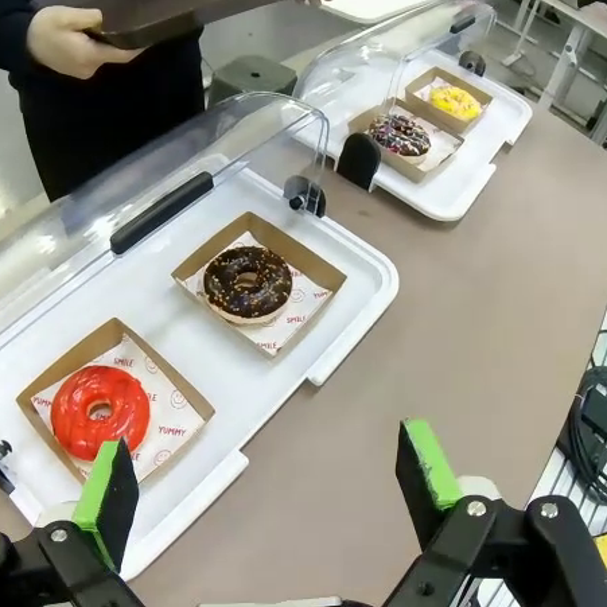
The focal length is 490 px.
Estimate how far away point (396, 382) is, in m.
0.49
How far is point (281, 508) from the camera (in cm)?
40.9
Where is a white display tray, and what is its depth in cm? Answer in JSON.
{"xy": [246, 385], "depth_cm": 46.9}
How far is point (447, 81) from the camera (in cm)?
81.3
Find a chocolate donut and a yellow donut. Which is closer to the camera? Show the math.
Chocolate donut: at (246, 279), depth: about 50.7 cm
Yellow donut: at (452, 100), depth: about 74.2 cm
Comparison: 50.7 < 74.2
Answer: chocolate donut
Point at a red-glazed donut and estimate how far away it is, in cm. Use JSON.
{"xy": [90, 386], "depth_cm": 41.9}
